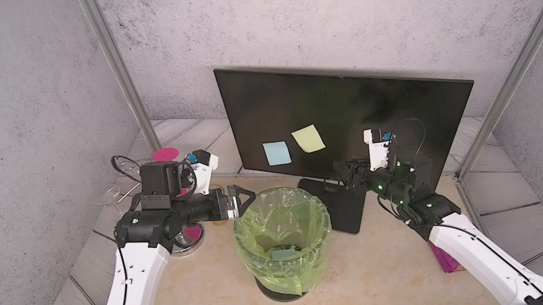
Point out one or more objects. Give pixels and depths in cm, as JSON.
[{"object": "pink chrome desk lamp", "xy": [193, 235], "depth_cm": 105.5}]
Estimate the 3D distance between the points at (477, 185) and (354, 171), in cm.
79.1
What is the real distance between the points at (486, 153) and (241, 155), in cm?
88.9
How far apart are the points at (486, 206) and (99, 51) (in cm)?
137.9
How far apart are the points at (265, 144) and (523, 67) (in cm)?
79.1
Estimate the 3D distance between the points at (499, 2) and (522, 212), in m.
0.59
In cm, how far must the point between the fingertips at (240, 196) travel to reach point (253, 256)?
13.9
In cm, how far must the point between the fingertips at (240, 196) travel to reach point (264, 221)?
14.7
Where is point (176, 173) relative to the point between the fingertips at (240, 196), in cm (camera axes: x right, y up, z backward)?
-8.5, 4.1, 15.9
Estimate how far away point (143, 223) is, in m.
0.48
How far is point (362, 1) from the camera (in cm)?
81.1
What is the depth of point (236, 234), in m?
0.74
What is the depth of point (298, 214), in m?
0.85
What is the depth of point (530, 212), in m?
0.91
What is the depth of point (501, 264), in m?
0.48
